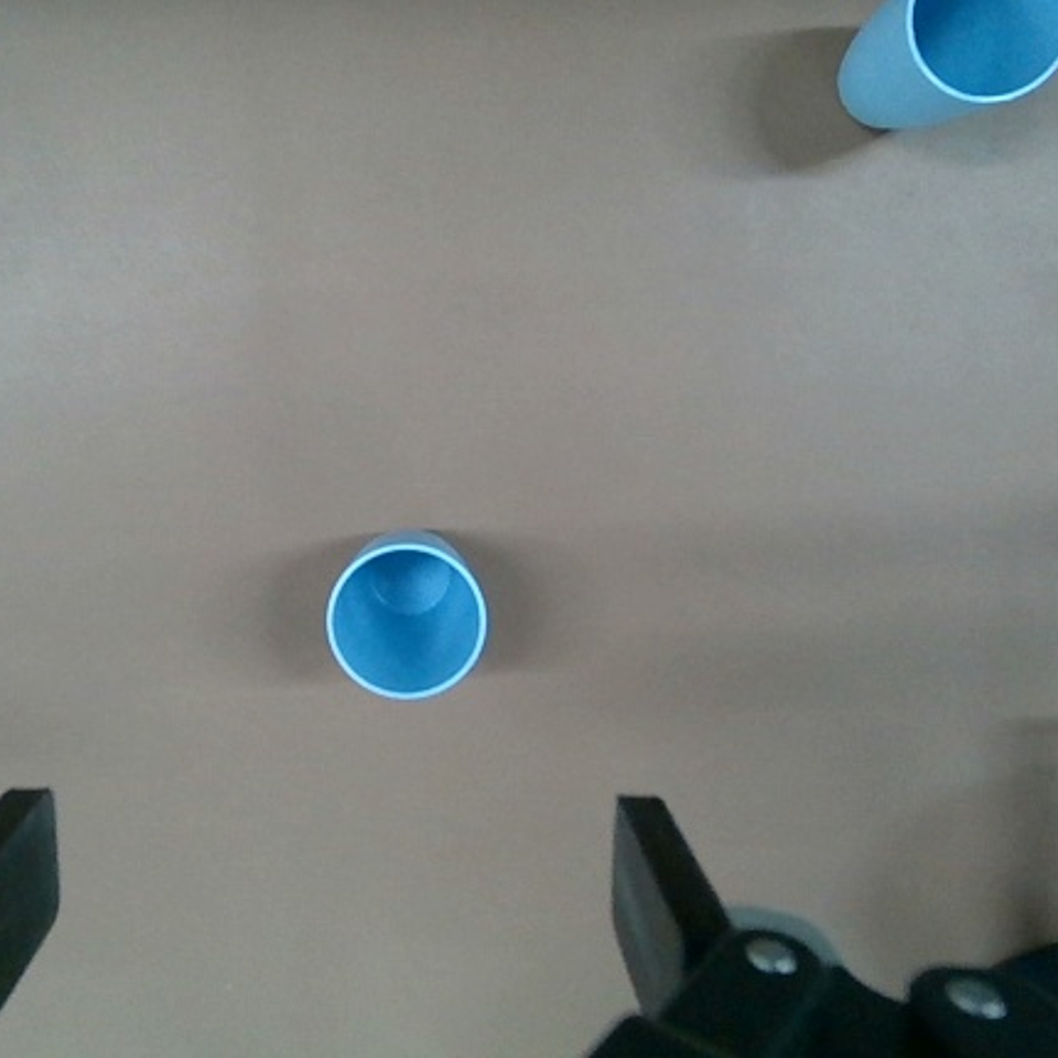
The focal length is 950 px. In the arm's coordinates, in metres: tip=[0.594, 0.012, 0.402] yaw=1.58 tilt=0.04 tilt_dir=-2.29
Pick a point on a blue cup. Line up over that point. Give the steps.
Blue cup: pixel (406, 614)
Spot straight below the gripper: (402, 512)
Gap right in the image ≈ 0.001 m
Gap up in the image ≈ -0.060 m
Image right, in the arm's axes = (cos(yaw), sin(yaw)) = (cos(1.58), sin(1.58)) = (-0.009, 1.000)
Image up, in the arm's axes = (-sin(yaw), cos(yaw)) = (-1.000, -0.009)
Move = gap right · image right + gap up · image up = 0.001 · (-0.009, 1.000) + (-0.060) · (-1.000, -0.009) = (0.060, 0.002) m
Goal = tip + move = (0.594, 0.012) + (0.060, 0.002) = (0.654, 0.014) m
Length of the move = √(0.060² + 0.002²) = 0.060 m
Already lined up (within 0.02 m)? 0.060 ≥ 0.02, so no
